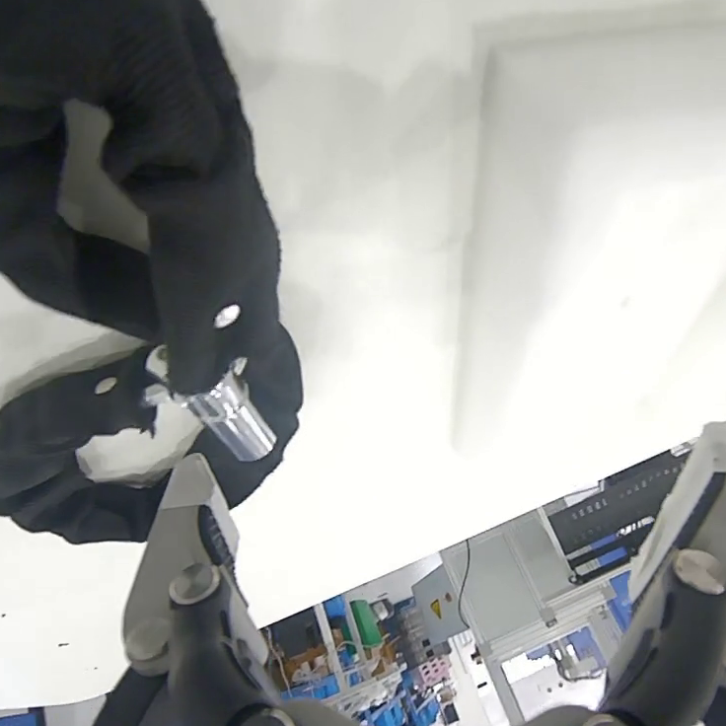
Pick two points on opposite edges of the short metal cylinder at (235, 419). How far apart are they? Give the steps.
Actual size ≈ 1.6 cm
Edges: (213, 433), (255, 407)
Size in pixels = √((255 − 213)² + (433 − 407)²) = 49 px
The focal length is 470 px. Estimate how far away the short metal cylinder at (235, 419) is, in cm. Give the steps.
Distance = focal length × actual size ÷ size in pixels = 470 × 1.6 ÷ 49 = 15.3 cm
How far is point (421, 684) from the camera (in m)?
3.817
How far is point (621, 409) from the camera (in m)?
0.333
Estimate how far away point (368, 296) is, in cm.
17.9
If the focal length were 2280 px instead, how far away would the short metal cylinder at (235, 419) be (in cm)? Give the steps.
Distance = focal length × actual size ÷ size in pixels = 2280 × 1.6 ÷ 49 = 74.4 cm
